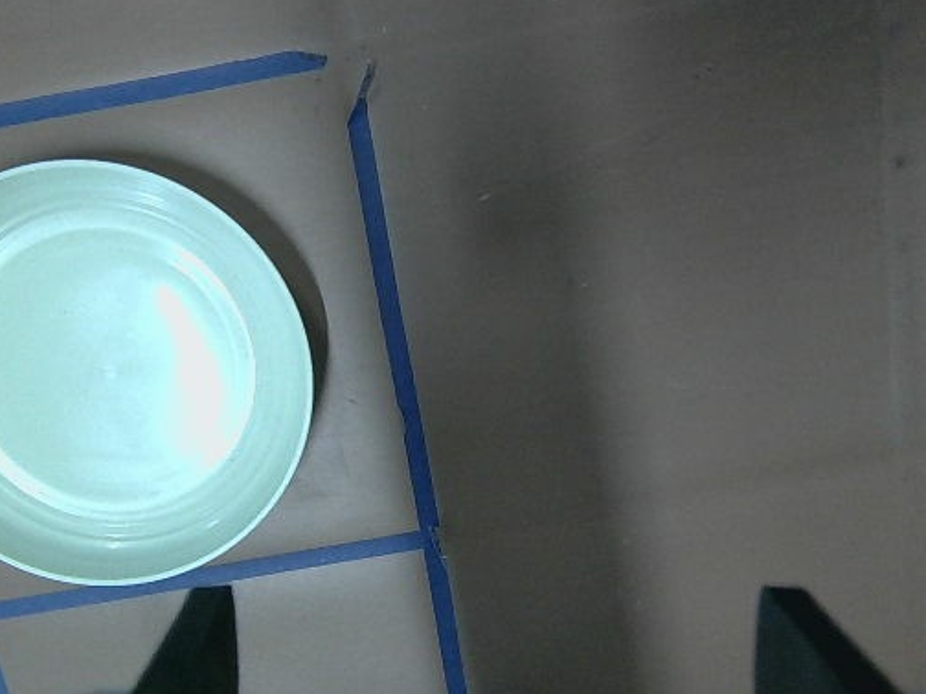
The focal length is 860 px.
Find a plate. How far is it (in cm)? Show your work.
Pixel: (94, 368)
Edges: (91, 162), (91, 582)
Span in the image = 582 - 162 = 420 px
Physical span ≈ 20.1 cm
Depth = focal length * physical span / span in the image = 860 * 20.1 / 420 = 41.2 cm
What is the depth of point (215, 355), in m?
0.407
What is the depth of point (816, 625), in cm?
12.7
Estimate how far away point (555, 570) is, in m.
0.444
